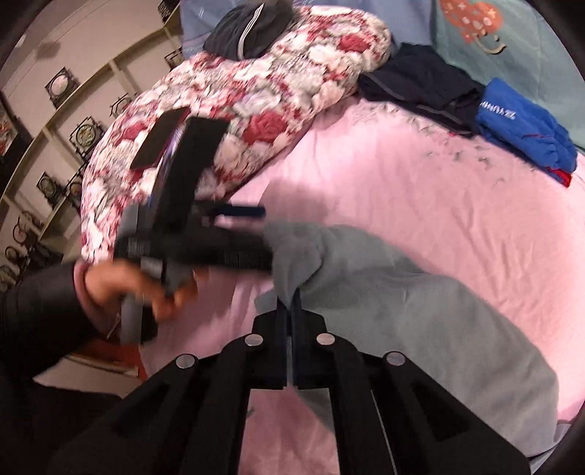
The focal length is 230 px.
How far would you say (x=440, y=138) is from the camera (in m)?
0.265

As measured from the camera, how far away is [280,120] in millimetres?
320

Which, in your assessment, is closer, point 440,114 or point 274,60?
point 440,114

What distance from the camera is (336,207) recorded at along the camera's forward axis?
278mm

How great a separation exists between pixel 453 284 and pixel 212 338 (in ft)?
0.869

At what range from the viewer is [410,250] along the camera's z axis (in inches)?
8.57

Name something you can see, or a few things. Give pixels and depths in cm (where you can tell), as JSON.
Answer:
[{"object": "folded blue garment", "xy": [523, 128]}, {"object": "floral quilt", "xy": [238, 98], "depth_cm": 30.2}, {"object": "folded dark garment", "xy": [424, 87], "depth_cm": 27.3}, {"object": "pink bedsheet", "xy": [456, 190], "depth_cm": 22.4}, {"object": "grey pants", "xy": [420, 311], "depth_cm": 16.5}]

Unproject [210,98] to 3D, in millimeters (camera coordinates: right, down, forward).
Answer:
(-142, -254, 329)

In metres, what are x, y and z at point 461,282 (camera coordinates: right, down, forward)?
(0.177, 0.044, 0.178)

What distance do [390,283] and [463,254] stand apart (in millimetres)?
104

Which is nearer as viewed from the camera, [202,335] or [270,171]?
[202,335]

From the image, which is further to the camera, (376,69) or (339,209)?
(376,69)

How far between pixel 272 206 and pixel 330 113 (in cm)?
24.1

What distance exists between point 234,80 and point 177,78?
0.775 feet

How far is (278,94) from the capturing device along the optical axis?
30.3 centimetres

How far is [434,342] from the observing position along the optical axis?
0.151 metres

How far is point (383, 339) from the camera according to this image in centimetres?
16.1

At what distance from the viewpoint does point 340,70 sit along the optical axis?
31.1 centimetres
